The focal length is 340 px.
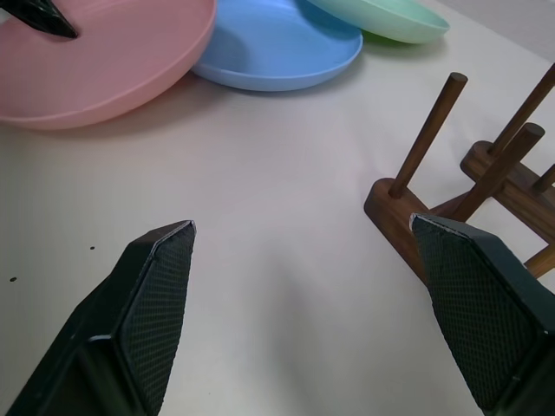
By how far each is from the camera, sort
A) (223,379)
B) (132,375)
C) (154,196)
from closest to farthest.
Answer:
(132,375) < (223,379) < (154,196)

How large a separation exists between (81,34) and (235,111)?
0.156 meters

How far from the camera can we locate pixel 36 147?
0.225m

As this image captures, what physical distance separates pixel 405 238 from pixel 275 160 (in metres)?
0.102

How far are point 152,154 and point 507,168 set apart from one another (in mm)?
204

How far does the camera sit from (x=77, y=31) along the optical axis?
0.292m

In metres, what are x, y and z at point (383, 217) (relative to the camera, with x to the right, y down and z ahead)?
(0.068, 0.006, 0.212)

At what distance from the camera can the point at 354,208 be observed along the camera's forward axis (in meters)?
0.227

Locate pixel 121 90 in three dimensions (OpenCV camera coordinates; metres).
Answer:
(-0.111, -0.086, 0.249)

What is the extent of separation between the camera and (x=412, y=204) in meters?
0.208

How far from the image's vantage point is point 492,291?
6.6 cm

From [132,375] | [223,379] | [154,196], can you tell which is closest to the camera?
[132,375]

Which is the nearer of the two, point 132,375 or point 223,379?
point 132,375

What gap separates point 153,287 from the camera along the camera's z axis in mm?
68

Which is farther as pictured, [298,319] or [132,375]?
[298,319]

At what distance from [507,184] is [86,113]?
284 millimetres

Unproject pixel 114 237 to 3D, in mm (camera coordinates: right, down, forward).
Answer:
(-89, 17, 191)

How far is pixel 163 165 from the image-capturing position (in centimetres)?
22.8

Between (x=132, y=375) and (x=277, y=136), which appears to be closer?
(x=132, y=375)

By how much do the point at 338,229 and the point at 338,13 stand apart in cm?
21.4

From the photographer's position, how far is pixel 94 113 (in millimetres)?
210

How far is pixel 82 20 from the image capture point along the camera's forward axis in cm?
29.9

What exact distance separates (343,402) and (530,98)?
215mm
